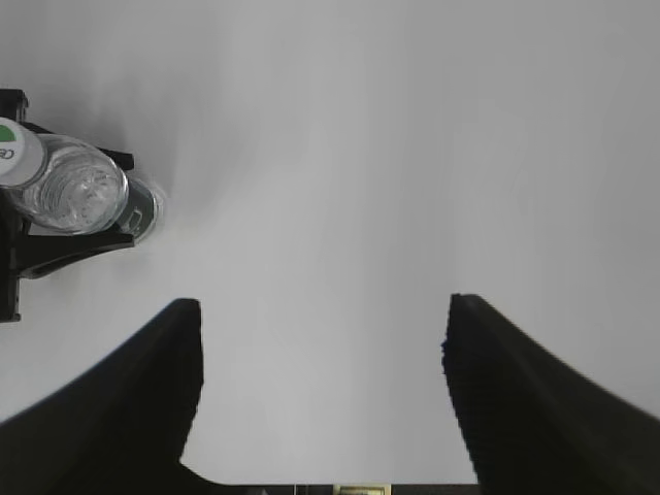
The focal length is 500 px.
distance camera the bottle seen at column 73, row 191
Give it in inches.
The depth is 12.0 inches.
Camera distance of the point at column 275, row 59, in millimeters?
441 millimeters, roughly.
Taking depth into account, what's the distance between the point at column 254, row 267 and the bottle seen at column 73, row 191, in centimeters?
They're about 14.8 centimeters apart.
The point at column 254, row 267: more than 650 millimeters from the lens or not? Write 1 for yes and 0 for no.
0
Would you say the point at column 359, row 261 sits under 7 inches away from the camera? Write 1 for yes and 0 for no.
0
